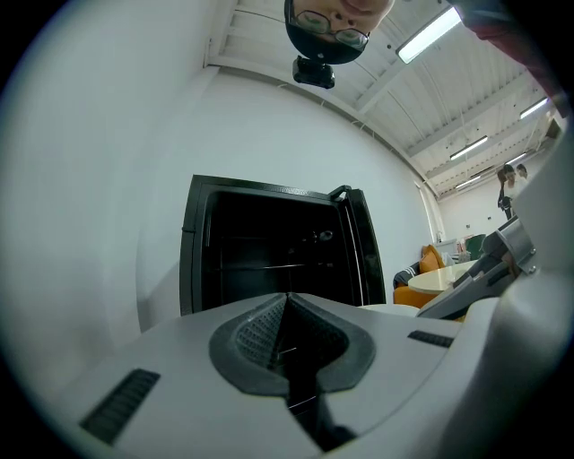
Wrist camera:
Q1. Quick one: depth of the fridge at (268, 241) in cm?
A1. Close to 58.6 centimetres.

